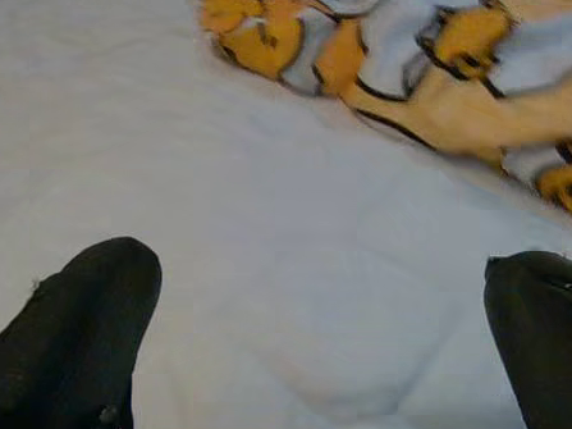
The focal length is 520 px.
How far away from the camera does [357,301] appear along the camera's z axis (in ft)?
1.069

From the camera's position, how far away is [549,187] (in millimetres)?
356

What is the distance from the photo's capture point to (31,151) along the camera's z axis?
0.522 meters

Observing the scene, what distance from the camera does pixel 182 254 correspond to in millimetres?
377

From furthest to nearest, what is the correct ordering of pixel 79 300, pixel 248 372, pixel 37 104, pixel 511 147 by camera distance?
pixel 37 104
pixel 511 147
pixel 248 372
pixel 79 300

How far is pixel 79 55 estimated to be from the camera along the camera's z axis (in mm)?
708

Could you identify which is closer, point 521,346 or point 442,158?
point 521,346

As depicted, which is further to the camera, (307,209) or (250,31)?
(250,31)

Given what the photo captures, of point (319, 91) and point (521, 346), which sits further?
point (319, 91)

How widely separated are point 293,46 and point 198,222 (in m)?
0.239

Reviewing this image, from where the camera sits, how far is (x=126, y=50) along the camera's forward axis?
696mm

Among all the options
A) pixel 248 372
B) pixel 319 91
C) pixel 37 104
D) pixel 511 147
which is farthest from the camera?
pixel 37 104

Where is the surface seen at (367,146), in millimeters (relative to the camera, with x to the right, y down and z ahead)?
(68, -57, 440)

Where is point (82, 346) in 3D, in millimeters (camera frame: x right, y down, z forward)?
(-27, 18, 68)

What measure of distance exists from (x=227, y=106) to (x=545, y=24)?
0.960 feet

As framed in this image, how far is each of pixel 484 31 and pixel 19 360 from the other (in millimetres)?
440

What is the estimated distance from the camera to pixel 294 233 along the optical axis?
1.234 feet

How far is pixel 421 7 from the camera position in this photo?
1.510ft

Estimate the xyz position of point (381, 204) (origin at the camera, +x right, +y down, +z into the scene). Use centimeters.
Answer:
(7.0, -0.7, 38.5)

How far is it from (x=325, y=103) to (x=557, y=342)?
446mm

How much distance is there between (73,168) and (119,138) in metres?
0.055

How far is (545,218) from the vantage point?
352mm

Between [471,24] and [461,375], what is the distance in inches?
11.38
